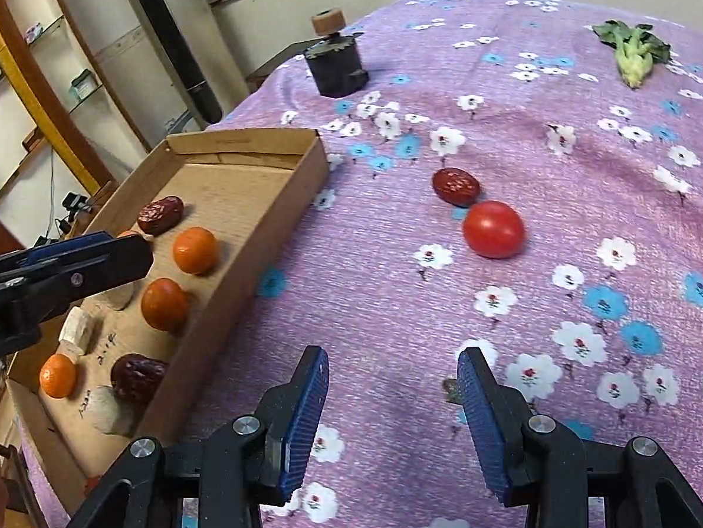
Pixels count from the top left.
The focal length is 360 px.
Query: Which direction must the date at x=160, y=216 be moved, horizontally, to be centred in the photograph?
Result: right
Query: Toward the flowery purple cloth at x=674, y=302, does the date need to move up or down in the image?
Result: down
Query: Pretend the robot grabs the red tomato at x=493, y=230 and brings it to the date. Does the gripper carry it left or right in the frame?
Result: left
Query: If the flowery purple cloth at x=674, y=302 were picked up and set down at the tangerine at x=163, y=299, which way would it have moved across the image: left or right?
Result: left
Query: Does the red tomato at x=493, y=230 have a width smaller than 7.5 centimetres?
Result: yes
